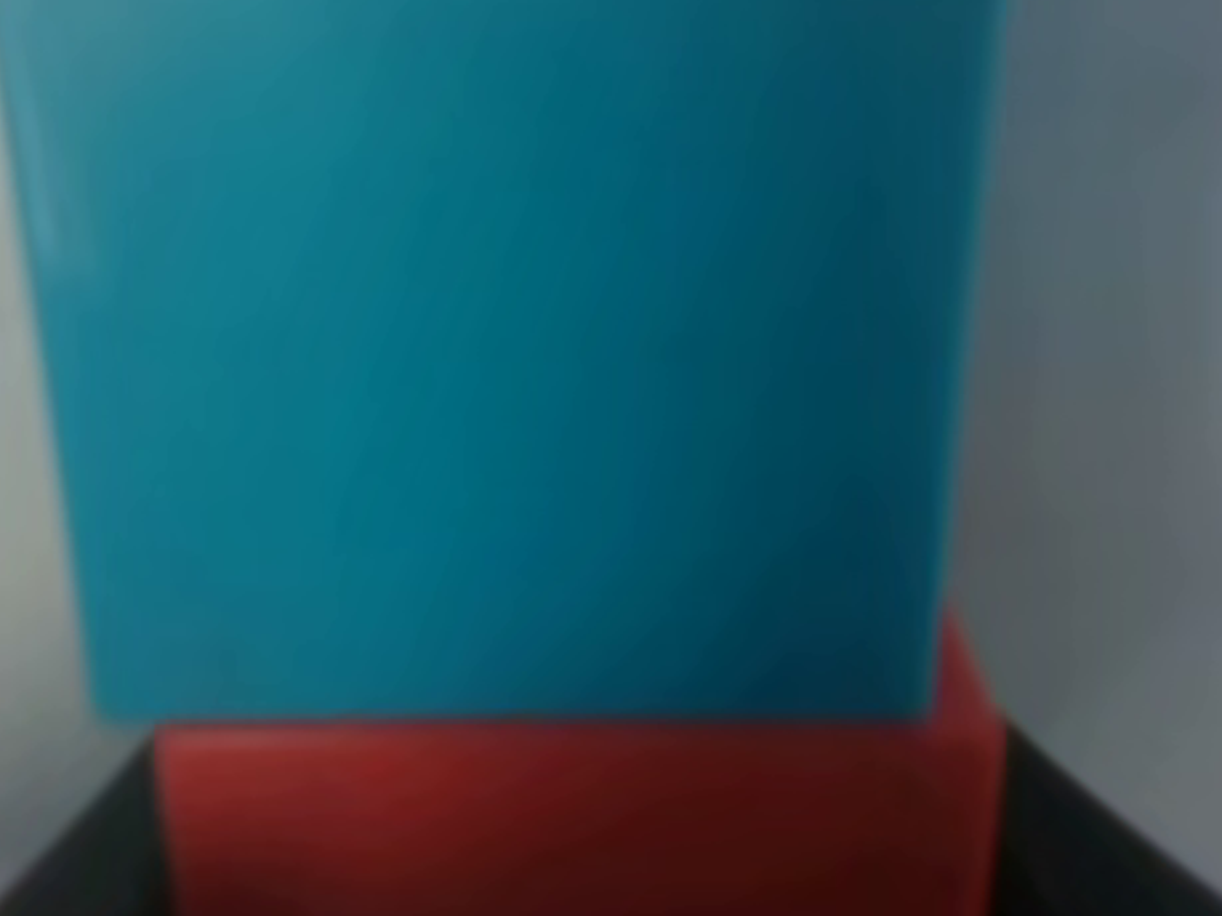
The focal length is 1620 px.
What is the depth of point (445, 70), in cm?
7.9
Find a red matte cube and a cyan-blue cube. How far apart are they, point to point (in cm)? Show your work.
Red matte cube: pixel (398, 840), depth ≈ 9.8 cm
Cyan-blue cube: pixel (499, 139), depth ≈ 8.0 cm
Difference across the image ≈ 4.1 cm
Depth difference = 9.8 - 8.0 = 1.8 cm
Distance = sqrt(difference across the image^2 + depth difference^2) = sqrt(4.1^2 + 1.8^2) = 4.5 cm
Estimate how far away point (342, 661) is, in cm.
9.3
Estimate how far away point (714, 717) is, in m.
0.094
